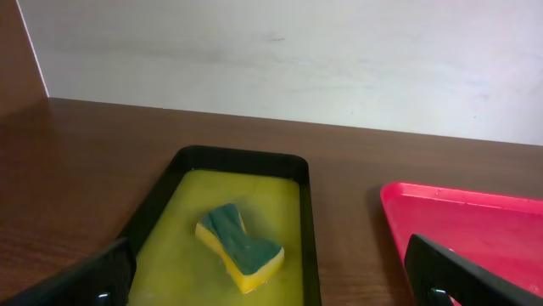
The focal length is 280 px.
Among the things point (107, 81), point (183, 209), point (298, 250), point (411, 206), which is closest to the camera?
point (298, 250)

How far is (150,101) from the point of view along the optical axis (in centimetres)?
64.6

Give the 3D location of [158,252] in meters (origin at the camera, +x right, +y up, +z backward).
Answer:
(-0.119, -0.103, -0.286)

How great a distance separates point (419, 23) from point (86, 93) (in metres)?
0.744

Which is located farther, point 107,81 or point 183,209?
point 107,81

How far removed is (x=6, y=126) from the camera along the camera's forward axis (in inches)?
20.30

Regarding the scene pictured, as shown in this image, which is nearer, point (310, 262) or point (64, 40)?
point (310, 262)

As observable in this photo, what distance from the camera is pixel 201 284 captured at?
260mm

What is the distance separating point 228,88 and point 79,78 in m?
0.352

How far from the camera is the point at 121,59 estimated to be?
1.980 ft

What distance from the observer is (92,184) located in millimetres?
383

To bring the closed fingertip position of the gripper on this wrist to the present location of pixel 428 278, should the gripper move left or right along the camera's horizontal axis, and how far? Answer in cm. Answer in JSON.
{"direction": "right", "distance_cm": 4.8}

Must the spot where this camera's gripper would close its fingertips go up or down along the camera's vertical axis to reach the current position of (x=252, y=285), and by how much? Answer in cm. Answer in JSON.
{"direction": "down", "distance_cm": 8.8}

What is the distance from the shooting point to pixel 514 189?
1.497 ft

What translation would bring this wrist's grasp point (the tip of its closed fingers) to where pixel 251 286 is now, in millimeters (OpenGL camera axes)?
(-19, -90, -160)

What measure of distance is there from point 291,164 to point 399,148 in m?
0.271

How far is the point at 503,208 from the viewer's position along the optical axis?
0.403 meters

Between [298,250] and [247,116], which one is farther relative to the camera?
[247,116]

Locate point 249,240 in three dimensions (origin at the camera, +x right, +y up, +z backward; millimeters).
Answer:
(-24, -87, -279)

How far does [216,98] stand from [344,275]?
472 mm

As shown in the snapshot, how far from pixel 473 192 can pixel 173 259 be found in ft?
1.401

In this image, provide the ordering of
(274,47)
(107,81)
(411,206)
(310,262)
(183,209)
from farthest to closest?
(107,81) > (274,47) > (411,206) > (183,209) > (310,262)

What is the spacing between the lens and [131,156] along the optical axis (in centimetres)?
45.2

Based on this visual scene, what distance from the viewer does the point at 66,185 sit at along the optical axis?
0.377 m

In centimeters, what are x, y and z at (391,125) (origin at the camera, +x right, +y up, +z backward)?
(27.1, 6.5, -62.6)

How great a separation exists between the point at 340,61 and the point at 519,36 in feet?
1.094

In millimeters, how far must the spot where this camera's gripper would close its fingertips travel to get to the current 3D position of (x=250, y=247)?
186
